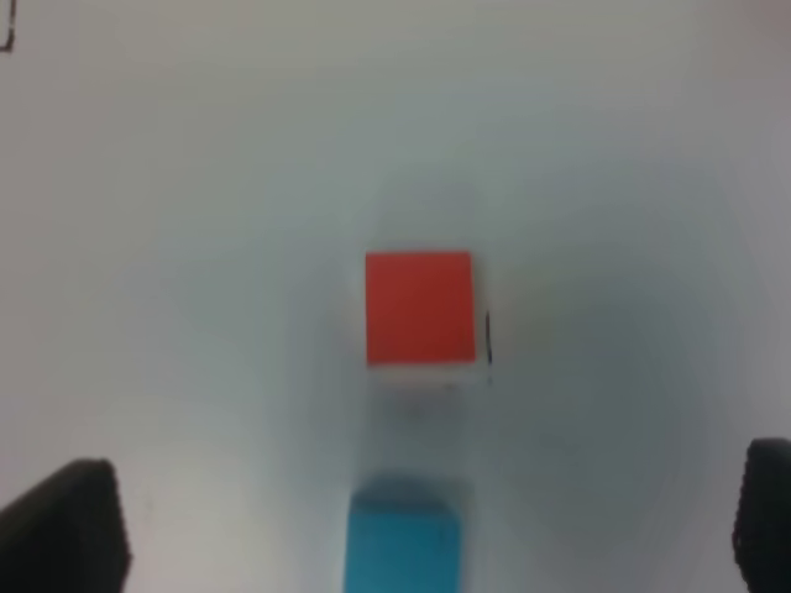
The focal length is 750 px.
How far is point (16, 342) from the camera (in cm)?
29.8
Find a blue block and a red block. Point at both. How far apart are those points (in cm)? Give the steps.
Blue block: at (404, 541), depth: about 26.2 cm
Red block: at (422, 309), depth: about 27.2 cm
Gap in the image plane: about 8.0 cm
Depth gap = 27.2 - 26.2 = 1.0 cm
Distance = sqrt(gap in the image plane^2 + depth gap^2) = sqrt(8.0^2 + 1.0^2) = 8.1 cm
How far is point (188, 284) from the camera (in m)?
0.31
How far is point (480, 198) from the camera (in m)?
0.32
